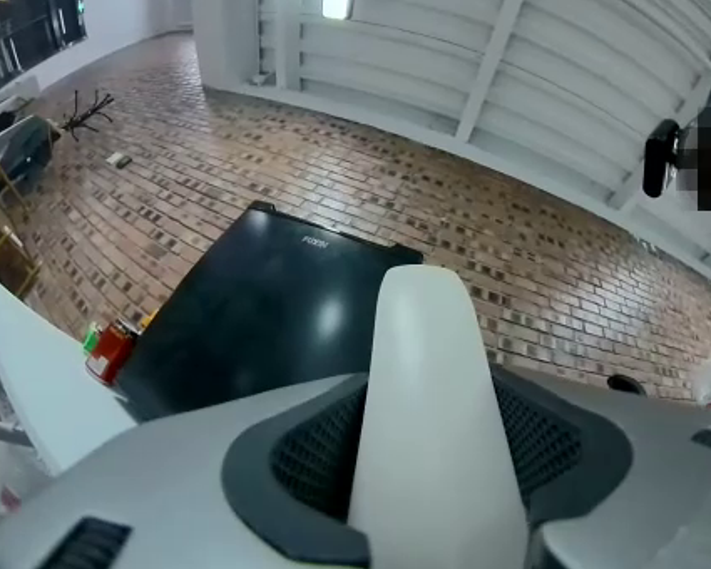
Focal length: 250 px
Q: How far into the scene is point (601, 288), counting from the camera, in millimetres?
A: Around 860 mm
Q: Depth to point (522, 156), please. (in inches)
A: Around 55.9 in
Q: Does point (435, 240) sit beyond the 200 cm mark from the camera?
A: No
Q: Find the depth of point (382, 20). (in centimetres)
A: Around 107.2 cm
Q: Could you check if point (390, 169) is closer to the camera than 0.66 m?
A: No
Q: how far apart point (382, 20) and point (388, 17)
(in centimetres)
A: Around 4.9 cm
